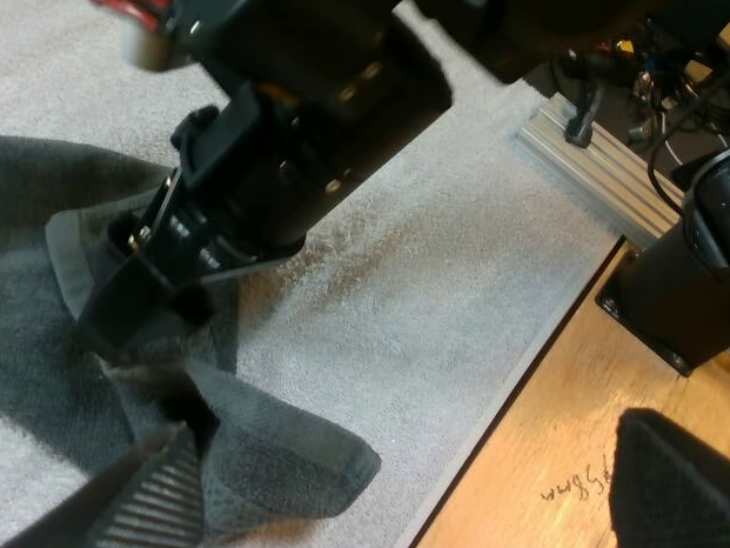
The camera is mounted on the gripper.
the spot at pixel (374, 519) range from camera (cm)	39
direct distance the towel at (282, 454)–the spot at pixel (51, 146) (cm)	24
the towel at (282, 454) depth (from camera) (cm)	34
depth of the spot at pixel (363, 462) (cm)	37
